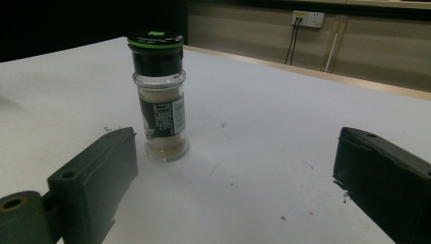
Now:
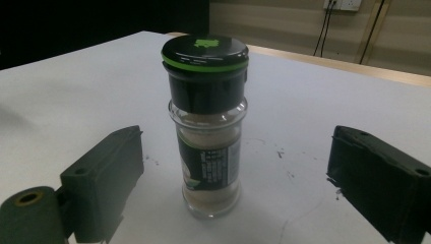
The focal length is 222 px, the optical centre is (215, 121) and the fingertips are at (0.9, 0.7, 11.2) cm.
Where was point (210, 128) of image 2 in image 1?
[159, 86]
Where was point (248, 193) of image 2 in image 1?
[194, 148]
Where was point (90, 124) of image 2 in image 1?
[74, 106]
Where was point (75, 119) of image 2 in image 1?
[60, 102]
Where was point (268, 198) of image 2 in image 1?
[209, 151]
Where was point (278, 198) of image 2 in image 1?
[215, 151]
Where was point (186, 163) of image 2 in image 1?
[145, 116]
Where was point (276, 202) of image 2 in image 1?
[214, 153]
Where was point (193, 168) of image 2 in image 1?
[149, 119]
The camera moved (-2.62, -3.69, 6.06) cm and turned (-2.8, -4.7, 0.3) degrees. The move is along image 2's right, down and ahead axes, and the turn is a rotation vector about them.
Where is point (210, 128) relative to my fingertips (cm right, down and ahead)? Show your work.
Match in image 1: (159, 86)
Lens distortion: small
Corrected for the turn = (159, 86) rotated by (2.8, 4.7, -0.3) degrees = (177, 76)
Parallax in y = 76 - 128 = -52 px
Pixels from centre = 76 - 121 = -45 px
Depth = (focal length * move down - pixels from centre * move ahead) / parallax = (222 * (-3.69) - (-45) * 6.06) / (-52) = (-819.18 - (-272.7)) / (-52) = -546.48 / (-52) = 10.5 cm
Right of the camera = (x - centre x) * depth / focal length = (210 - 215) * 10.5 / 222 = -0.2 cm
Down from the camera = (y - centre y) * depth / focal length = (128 - 121) * 10.5 / 222 = 0.3 cm
From the fingertips = (right, down, depth) - fingertips = (-0.2, 0.3, 10.5) - (0.9, 0.7, 11.2) = (-1.1, -0.4, -0.7) cm
Between the fingers? yes
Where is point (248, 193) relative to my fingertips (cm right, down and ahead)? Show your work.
Match in image 1: (194, 148)
Lens distortion: small
Corrected for the turn = (194, 148) rotated by (2.8, 4.7, -0.3) degrees = (212, 137)
Parallax in y = 137 - 193 = -56 px
Pixels from centre = 137 - 121 = 16 px
Depth = (focal length * move down - pixels from centre * move ahead) / parallax = (222 * (-3.69) - 16 * 6.06) / (-56) = (-819.18 - 96.96) / (-56) = -916.14 / (-56) = 16.4 cm
Right of the camera = (x - centre x) * depth / focal length = (248 - 215) * 16.4 / 222 = 2.4 cm
Down from the camera = (y - centre y) * depth / focal length = (193 - 121) * 16.4 / 222 = 5.3 cm
From the fingertips = (right, down, depth) - fingertips = (2.4, 5.3, 16.4) - (0.9, 0.7, 11.2) = (1.5, 4.6, 5.2) cm
Between the fingers? no
